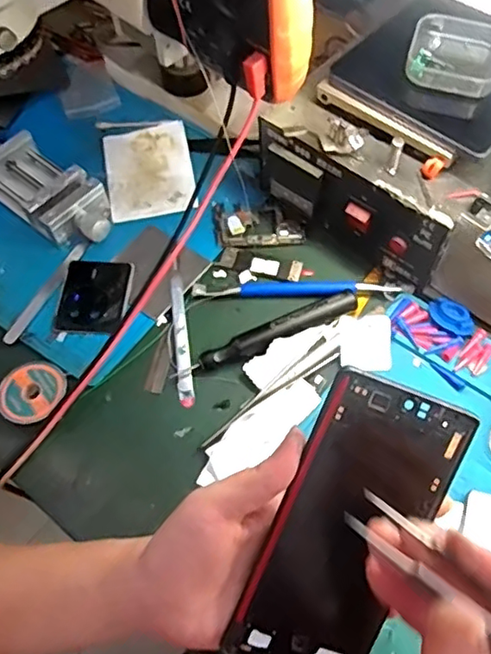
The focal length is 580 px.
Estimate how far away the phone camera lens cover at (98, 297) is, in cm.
45.1
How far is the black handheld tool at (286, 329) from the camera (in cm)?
43.2
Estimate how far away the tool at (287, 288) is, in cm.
45.2
